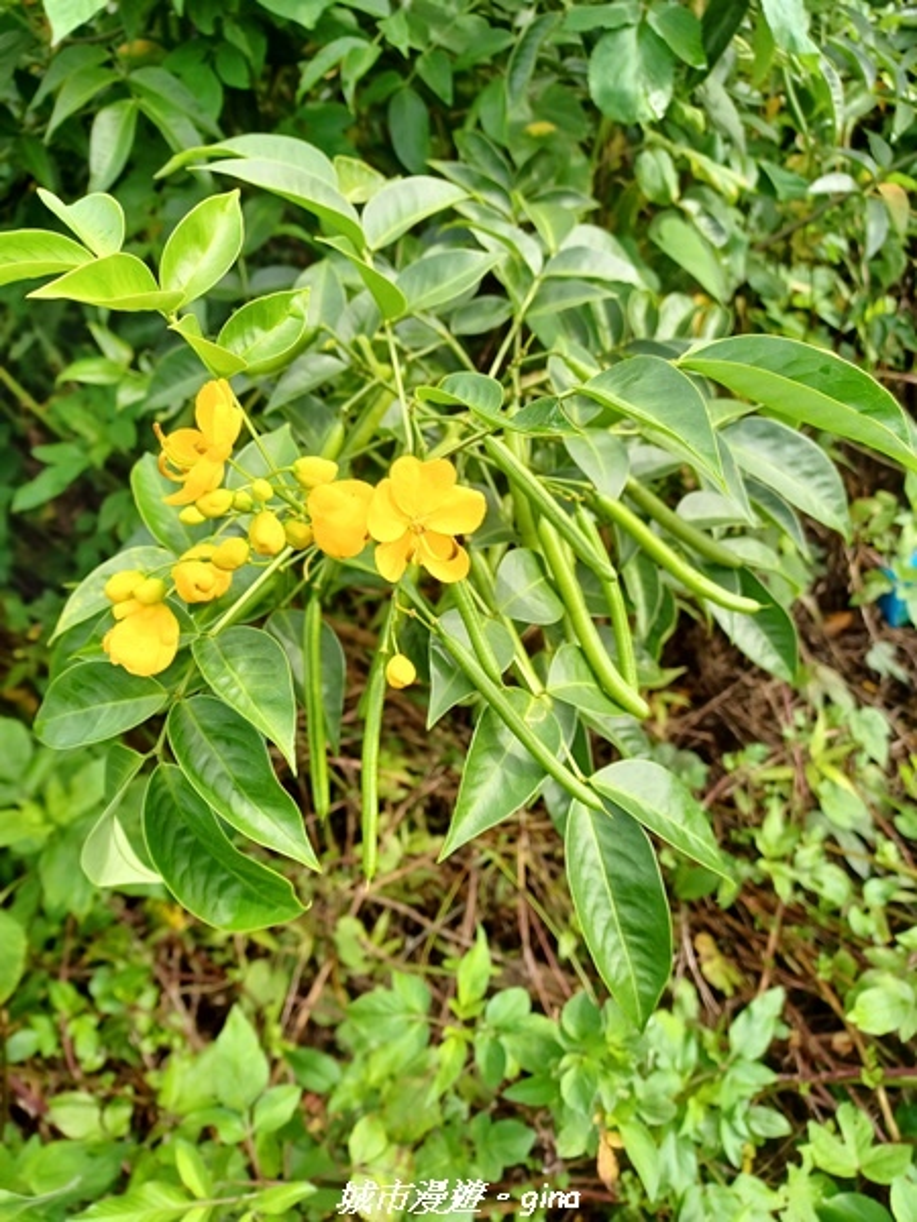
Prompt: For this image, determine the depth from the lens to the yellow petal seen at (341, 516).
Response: 34.7 cm

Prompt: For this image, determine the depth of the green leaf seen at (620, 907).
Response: 37.0 cm

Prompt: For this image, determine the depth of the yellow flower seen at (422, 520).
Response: 35.5 cm

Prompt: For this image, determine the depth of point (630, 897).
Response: 37.0 cm

